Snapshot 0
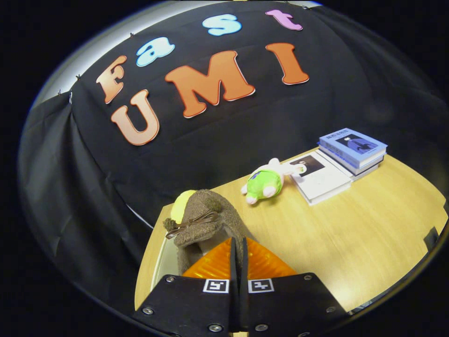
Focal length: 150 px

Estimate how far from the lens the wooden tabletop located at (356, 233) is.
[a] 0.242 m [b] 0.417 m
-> [a]
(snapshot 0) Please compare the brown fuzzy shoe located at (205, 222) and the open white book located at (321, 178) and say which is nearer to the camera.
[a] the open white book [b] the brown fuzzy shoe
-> [b]
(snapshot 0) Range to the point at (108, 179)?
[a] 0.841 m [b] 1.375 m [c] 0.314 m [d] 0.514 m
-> [a]
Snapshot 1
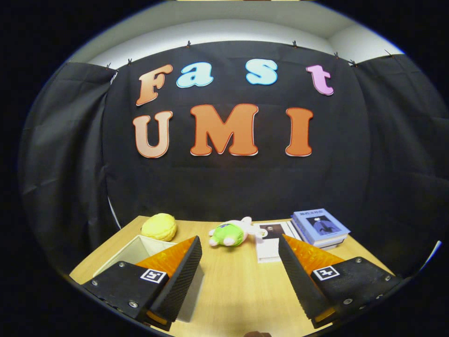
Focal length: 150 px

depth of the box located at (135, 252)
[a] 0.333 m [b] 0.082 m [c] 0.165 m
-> [a]
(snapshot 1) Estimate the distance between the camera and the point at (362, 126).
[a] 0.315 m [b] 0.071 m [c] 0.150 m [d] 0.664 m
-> [d]
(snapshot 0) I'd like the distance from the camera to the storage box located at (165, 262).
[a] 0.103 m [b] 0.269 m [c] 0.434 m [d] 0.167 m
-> [b]
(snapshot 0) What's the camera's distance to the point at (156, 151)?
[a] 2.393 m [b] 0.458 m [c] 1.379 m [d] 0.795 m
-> [d]
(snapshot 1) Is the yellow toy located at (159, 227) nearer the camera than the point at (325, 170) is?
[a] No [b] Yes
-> [b]
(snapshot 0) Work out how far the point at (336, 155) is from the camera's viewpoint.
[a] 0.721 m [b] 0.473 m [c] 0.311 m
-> [b]
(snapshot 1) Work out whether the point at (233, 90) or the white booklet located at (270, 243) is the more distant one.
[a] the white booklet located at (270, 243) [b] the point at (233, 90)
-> [b]
